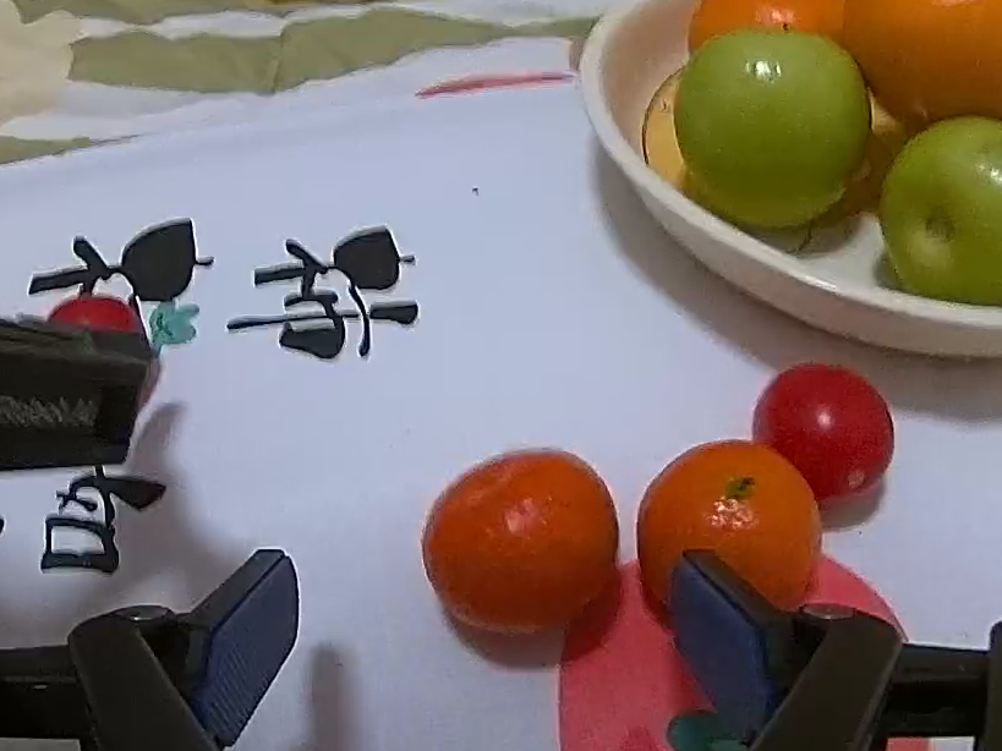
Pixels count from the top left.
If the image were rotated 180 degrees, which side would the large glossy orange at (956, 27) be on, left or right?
left
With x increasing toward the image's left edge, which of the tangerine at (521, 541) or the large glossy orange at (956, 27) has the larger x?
the tangerine
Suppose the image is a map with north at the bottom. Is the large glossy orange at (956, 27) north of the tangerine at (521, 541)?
no
